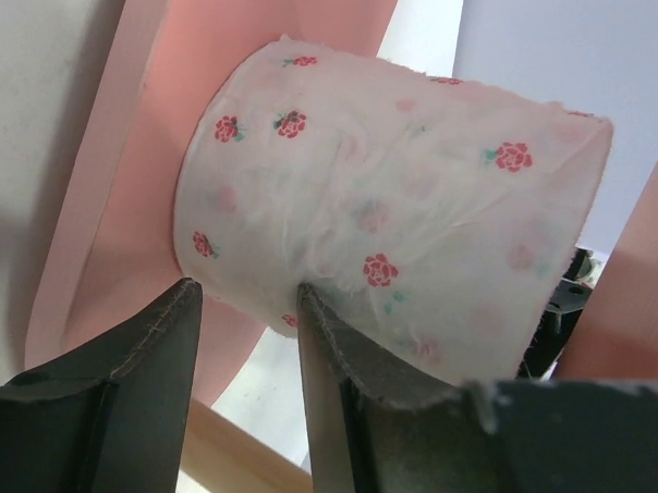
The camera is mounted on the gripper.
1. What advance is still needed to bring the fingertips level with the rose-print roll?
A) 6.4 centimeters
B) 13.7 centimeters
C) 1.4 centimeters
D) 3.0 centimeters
C) 1.4 centimeters
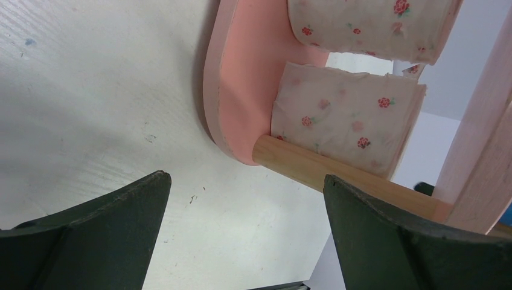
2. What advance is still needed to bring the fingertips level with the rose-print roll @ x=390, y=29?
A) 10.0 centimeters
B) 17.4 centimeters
A) 10.0 centimeters
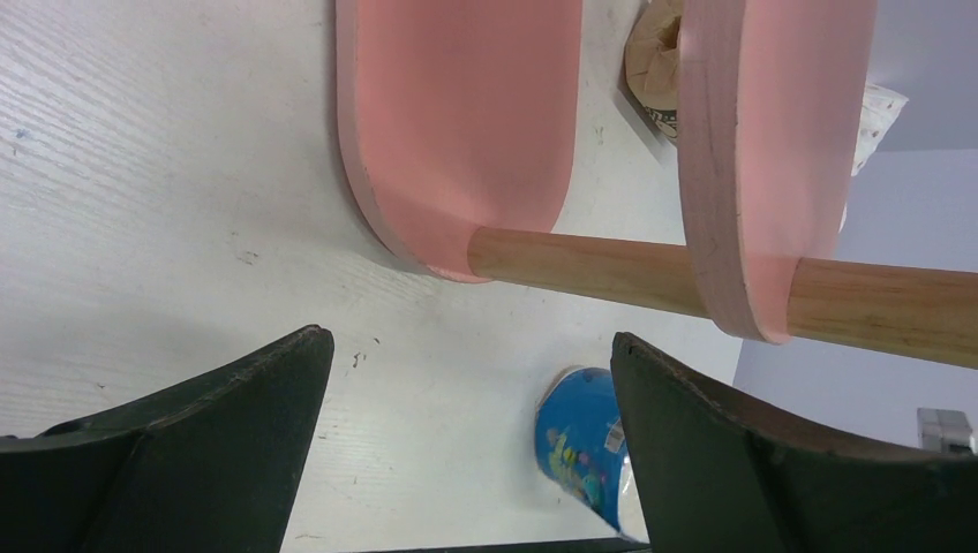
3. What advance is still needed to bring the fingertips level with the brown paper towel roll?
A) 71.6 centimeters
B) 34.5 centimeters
B) 34.5 centimeters
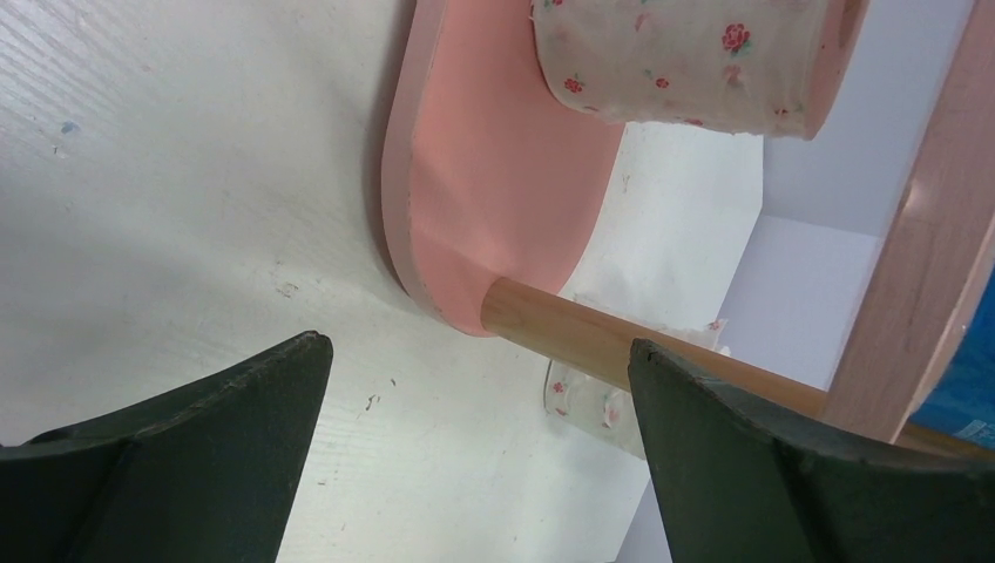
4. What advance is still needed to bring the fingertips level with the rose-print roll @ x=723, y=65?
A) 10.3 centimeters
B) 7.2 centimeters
A) 10.3 centimeters
